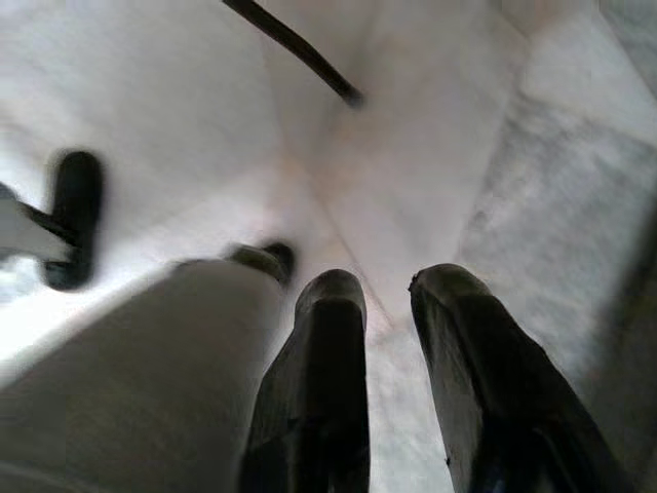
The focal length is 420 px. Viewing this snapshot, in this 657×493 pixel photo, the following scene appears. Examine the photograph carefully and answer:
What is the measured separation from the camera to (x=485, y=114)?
63.9cm

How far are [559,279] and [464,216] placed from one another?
0.197 metres

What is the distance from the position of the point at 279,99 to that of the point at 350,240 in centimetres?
23.2

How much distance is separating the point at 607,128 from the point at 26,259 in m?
0.913

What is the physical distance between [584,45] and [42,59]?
2.620ft

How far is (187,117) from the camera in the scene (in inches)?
23.55

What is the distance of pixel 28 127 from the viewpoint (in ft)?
1.920

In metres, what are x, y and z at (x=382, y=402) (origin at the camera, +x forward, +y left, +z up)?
(0.664, -0.086, -0.256)

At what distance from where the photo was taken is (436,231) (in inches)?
25.57

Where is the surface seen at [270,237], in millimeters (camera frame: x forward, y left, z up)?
(629, 88, 6)

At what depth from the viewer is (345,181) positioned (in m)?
0.627

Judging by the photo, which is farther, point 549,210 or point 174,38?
point 549,210

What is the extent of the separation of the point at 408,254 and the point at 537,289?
0.227 meters

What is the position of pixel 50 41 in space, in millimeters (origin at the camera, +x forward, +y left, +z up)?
(565, 379, 273)

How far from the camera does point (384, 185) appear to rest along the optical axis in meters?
0.633

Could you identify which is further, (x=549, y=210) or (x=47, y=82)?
(x=549, y=210)

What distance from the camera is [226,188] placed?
61.5cm

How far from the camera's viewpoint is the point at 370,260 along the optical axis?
64.3 cm

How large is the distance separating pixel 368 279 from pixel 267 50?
36.6 centimetres

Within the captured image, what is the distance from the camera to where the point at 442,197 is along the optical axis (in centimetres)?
64.5
